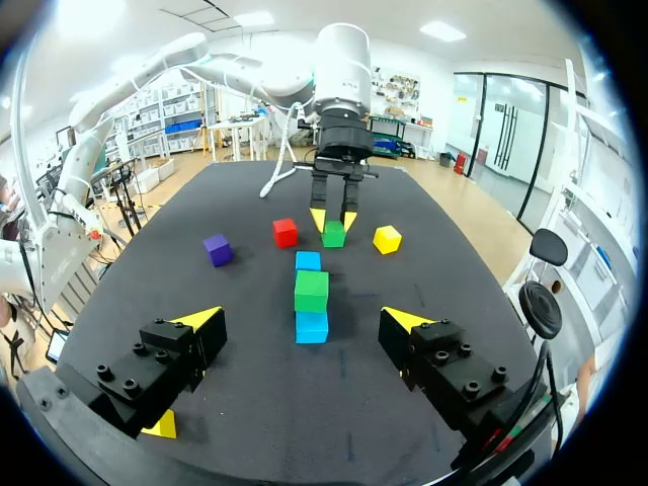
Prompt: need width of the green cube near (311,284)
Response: 1.1 inches

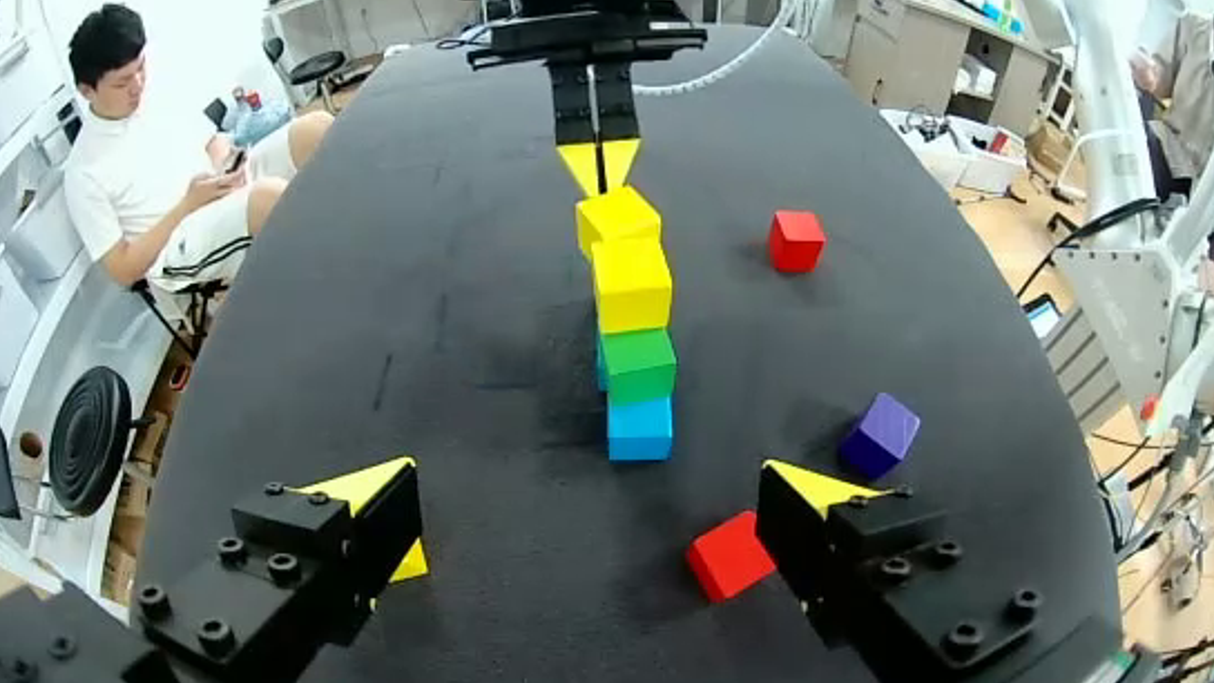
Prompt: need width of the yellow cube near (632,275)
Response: 1.2 inches

